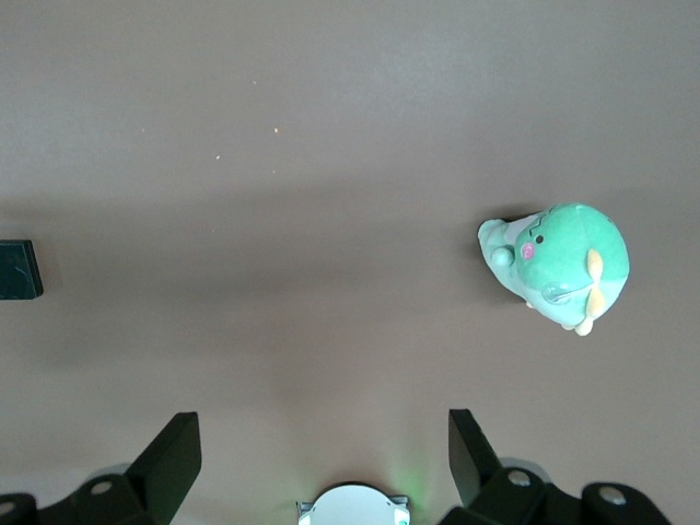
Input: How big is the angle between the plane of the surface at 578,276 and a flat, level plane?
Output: Approx. 23 deg
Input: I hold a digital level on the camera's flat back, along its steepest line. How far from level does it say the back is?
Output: Approx. 18 deg
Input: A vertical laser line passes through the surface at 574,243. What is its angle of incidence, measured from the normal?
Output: Approx. 35 deg
